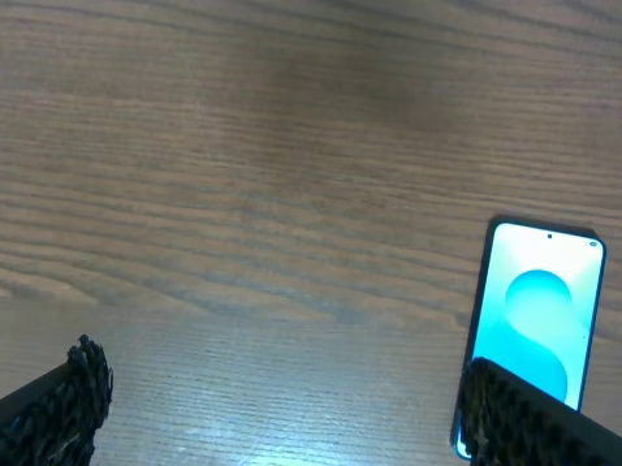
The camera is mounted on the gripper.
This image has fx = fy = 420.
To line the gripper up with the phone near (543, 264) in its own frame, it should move 17.0 cm to the right and 6.6 cm down.
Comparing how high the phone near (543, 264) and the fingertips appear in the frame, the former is higher.
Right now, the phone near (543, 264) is 24.8 cm from the gripper tips.
